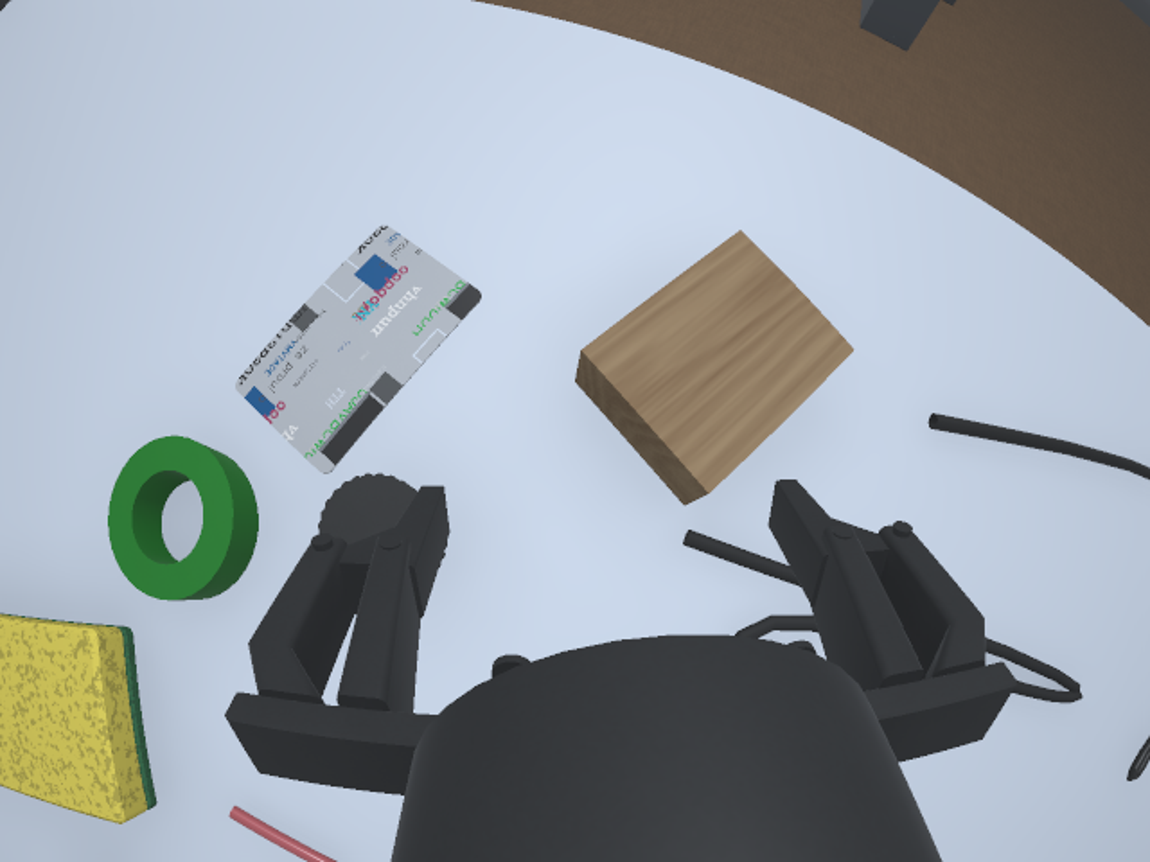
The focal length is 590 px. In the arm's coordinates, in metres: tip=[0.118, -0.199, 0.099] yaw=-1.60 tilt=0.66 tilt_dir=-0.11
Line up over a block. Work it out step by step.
Block: pixel (710, 365)
Where the gripper would land if lowered straight down: (592, 526)
Error right in the picture: about 0.035 m
Error up in the picture: about 0.046 m
Picture right, in the arm's axes = (cos(yaw), sin(yaw)) = (cos(-1.60), sin(-1.60)) = (-0.029, -1.000)
Picture up, in the arm's axes = (-sin(yaw), cos(yaw)) = (1.000, -0.029)
Move = error right * picture right + error up * picture up = 0.035 * (-0.029, -1.000) + 0.046 * (1.000, -0.029) = (0.045, -0.036) m
New position = tip + move = (0.118, -0.199) + (0.045, -0.036) = (0.163, -0.235) m
Distance to move = sqrt(0.045^2 + (-0.036)^2) = 0.058 m
Lined up before the move (within 0.02 m)? 0.058 >= 0.02, so no
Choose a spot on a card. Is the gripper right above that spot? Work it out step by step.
Card: pixel (354, 345)
Where the gripper would land if lowered straight down: (592, 526)
Error right in the picture: about -0.084 m
Error up in the picture: about 0.064 m
Picture right, in the arm's axes = (cos(yaw), sin(yaw)) = (cos(-1.60), sin(-1.60)) = (-0.029, -1.000)
Picture up, in the arm's axes = (-sin(yaw), cos(yaw)) = (1.000, -0.029)
Move = error right * picture right + error up * picture up = -0.084 * (-0.029, -1.000) + 0.064 * (1.000, -0.029) = (0.066, 0.082) m
New position = tip + move = (0.118, -0.199) + (0.066, 0.082) = (0.184, -0.117) m
Distance to move = sqrt(0.066^2 + 0.082^2) = 0.105 m
Lined up (within 0.02 m)? 0.105 >= 0.02, so no
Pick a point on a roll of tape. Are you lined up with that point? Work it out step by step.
Roll of tape: pixel (146, 510)
Where the gripper would land if lowered straight down: (592, 526)
Error right in the picture: about -0.160 m
Error up in the picture: about -0.001 m
Picture right, in the arm's axes = (cos(yaw), sin(yaw)) = (cos(-1.60), sin(-1.60)) = (-0.029, -1.000)
Picture up, in the arm's axes = (-sin(yaw), cos(yaw)) = (1.000, -0.029)
Move = error right * picture right + error up * picture up = -0.160 * (-0.029, -1.000) + (-0.001) * (1.000, -0.029) = (0.004, 0.160) m
New position = tip + move = (0.118, -0.199) + (0.004, 0.160) = (0.122, -0.039) m
Distance to move = sqrt(0.004^2 + 0.160^2) = 0.160 m
Lined up (within 0.02 m)? 0.160 >= 0.02, so no
